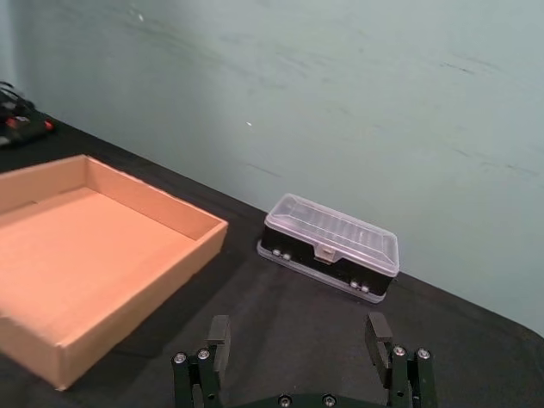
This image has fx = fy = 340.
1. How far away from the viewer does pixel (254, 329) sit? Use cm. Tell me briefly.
Approximately 29.6 cm.
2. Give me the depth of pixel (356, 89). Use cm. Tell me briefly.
About 63.7 cm from the camera.
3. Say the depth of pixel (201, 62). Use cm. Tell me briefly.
73.4 cm.
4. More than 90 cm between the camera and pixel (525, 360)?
no
